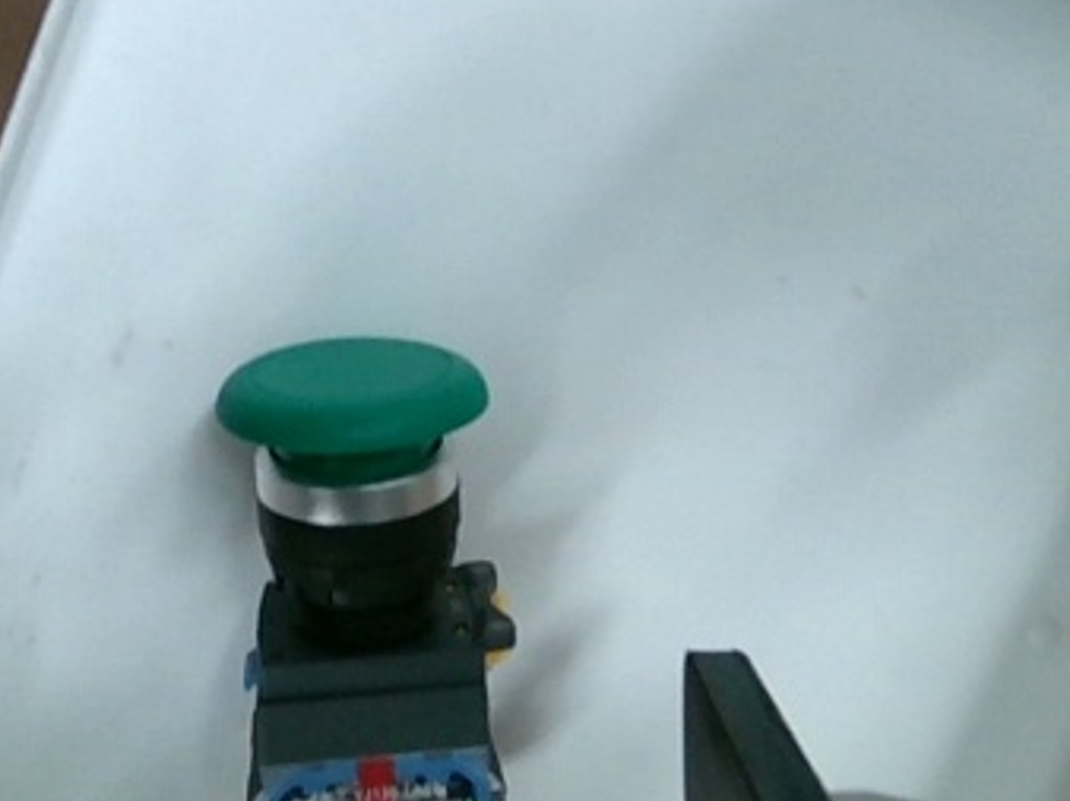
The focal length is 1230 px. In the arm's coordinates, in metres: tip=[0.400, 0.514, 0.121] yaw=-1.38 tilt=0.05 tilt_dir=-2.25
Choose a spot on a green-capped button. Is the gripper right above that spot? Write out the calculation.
Green-capped button: pixel (356, 403)
Spot straight below the gripper: (326, 581)
Gap right in the image ≈ 0.005 m
Gap up in the image ≈ 0.027 m
Image right, in the arm's axes = (cos(yaw), sin(yaw)) = (cos(-1.38), sin(-1.38)) = (0.190, -0.982)
Image up, in the arm's axes = (-sin(yaw), cos(yaw)) = (0.982, 0.190)
Move = gap right × image right + gap up × image up = 0.005 × (0.190, -0.982) + 0.027 × (0.982, 0.190) = (0.027, 0.000) m
Goal = tip + move = (0.400, 0.514) + (0.027, 0.000) = (0.427, 0.514) m
Distance to move = √(0.027² + 0.000²) = 0.027 m
Lined up (within 0.02 m)? 0.027 ≥ 0.02, so no
